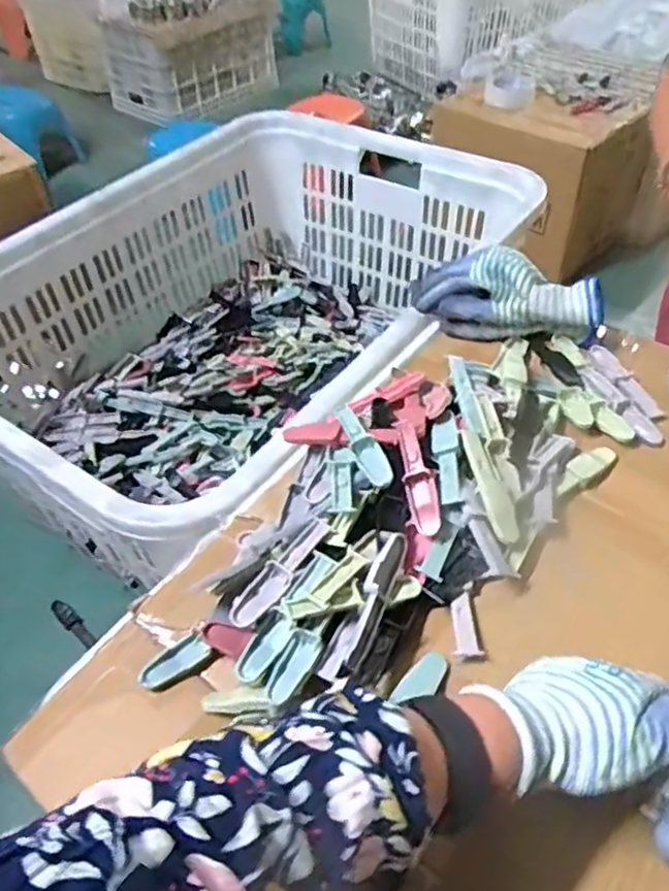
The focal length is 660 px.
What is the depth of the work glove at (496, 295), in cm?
69.9
